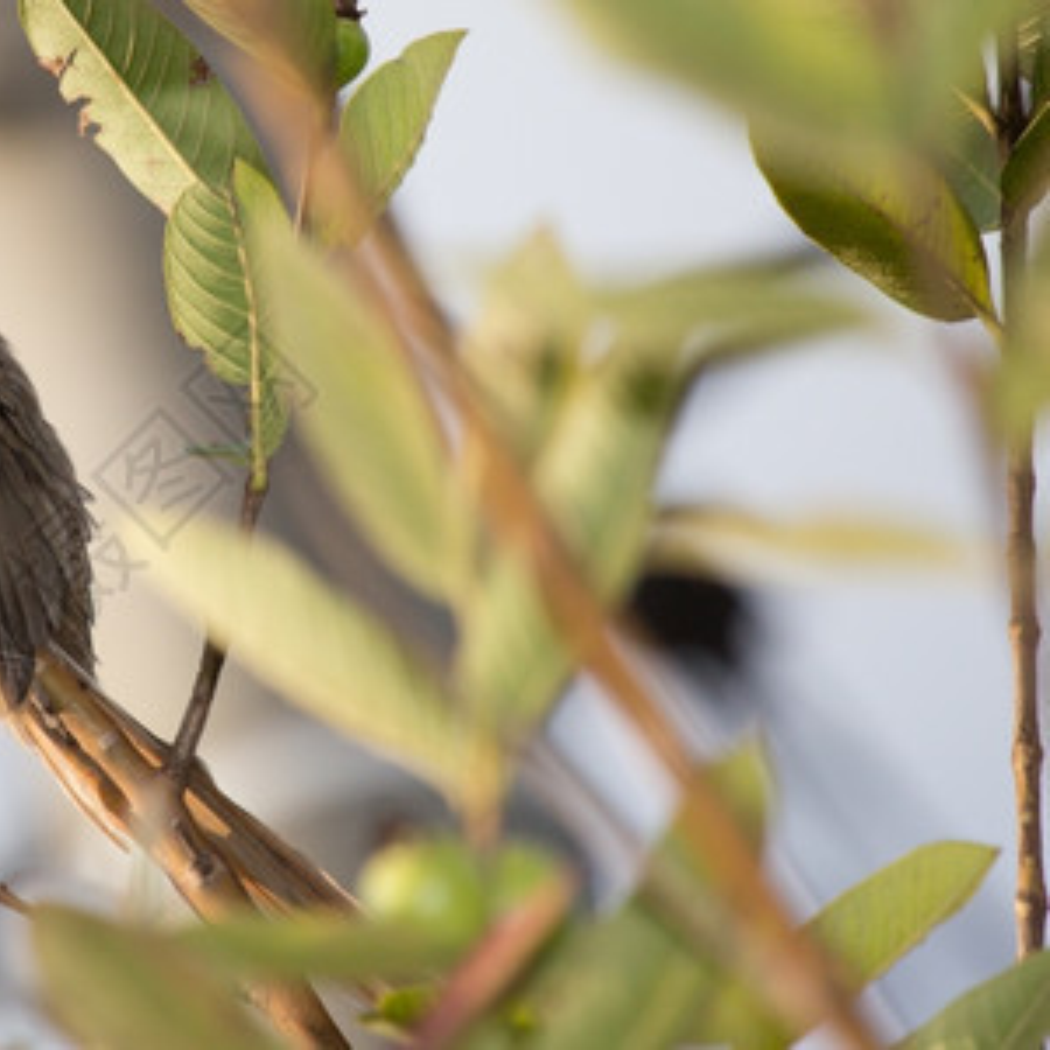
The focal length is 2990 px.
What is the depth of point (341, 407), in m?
0.582
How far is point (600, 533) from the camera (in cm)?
60.2
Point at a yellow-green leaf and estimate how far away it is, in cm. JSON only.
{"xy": [323, 656], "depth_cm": 61.5}
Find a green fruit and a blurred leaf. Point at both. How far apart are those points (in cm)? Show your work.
Green fruit: pixel (428, 890), depth ≈ 62.6 cm
Blurred leaf: pixel (362, 411), depth ≈ 58.2 cm
Offset across the image ≈ 10.0 cm
Depth offset = 62.6 - 58.2 = 4.4 cm
Straight-line distance = √(offset across the image² + depth offset²) = √(10.0² + 4.4²) = 10.9 cm
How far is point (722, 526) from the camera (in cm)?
67.4
